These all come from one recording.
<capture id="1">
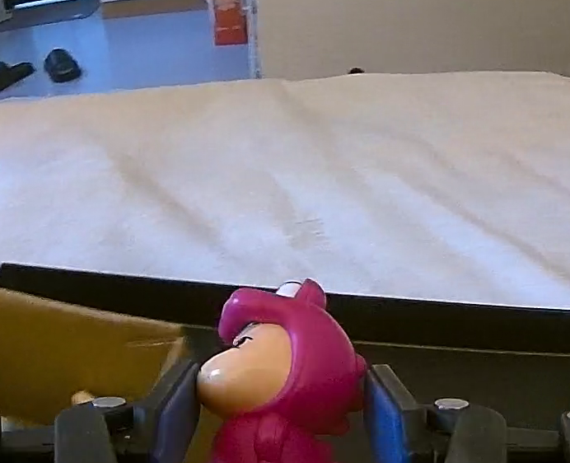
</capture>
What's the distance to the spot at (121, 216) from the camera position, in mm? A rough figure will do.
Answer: That's 460 mm.
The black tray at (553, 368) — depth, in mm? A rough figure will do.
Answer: Somewhere near 298 mm.
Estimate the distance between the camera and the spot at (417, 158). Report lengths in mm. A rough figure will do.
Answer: The depth is 501 mm.
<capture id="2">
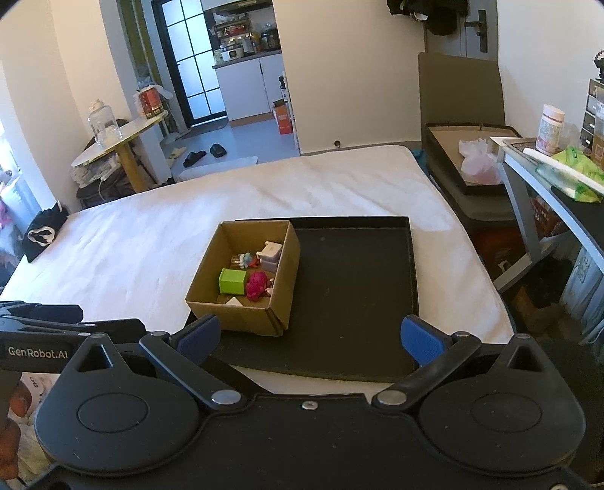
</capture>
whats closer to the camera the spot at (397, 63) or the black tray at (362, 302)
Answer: That would be the black tray at (362, 302).
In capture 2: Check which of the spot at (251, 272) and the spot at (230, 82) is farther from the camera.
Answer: I'd go with the spot at (230, 82).
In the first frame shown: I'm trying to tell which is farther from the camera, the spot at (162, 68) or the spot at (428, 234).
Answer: That's the spot at (162, 68).
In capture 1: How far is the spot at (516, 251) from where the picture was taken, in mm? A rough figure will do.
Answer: 394 mm.
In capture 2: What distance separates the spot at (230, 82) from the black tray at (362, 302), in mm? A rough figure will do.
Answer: About 2701 mm apart.
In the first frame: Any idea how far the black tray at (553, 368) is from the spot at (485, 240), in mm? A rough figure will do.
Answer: Best guess: 127 mm.
